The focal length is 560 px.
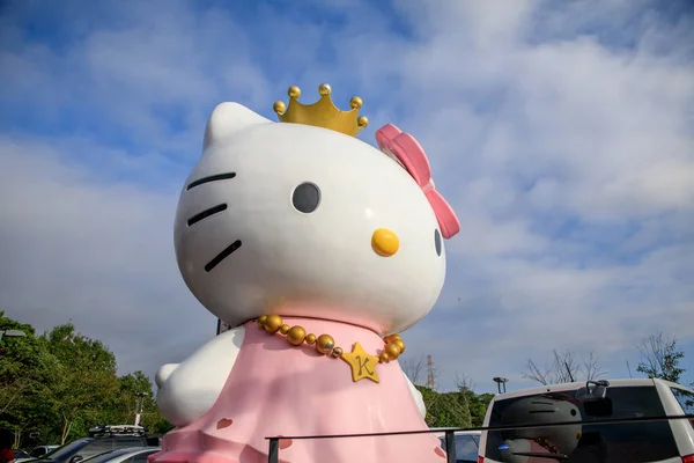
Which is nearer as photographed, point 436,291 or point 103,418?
point 436,291

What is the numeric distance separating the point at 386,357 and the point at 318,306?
0.86 meters

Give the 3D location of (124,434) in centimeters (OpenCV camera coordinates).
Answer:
(-359, 327, 898)

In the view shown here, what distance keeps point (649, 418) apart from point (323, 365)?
3.04m

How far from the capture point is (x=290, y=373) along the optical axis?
16.2 feet

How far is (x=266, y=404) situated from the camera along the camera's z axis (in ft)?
15.9

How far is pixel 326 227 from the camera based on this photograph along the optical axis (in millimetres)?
4949

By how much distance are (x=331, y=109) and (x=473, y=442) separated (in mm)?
4436

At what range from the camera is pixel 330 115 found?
6.07 metres

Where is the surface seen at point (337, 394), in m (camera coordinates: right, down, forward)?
(-0.09, 1.43, 4.89)

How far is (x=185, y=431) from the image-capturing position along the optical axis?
4.88 meters

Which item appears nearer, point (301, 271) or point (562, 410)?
point (562, 410)

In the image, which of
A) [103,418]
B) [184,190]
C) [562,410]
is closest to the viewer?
[562,410]

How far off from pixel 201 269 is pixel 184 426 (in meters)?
1.43

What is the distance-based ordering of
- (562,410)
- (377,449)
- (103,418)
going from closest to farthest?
(562,410) → (377,449) → (103,418)

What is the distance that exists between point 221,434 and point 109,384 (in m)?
25.3

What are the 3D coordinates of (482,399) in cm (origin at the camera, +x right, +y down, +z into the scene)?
(776, 962, 3186)

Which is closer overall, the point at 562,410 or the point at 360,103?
the point at 562,410

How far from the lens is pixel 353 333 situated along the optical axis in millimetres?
5371

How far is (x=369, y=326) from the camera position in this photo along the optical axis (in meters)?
5.61

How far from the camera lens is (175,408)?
15.9 feet

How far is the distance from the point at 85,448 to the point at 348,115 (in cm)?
617

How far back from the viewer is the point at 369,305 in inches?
209
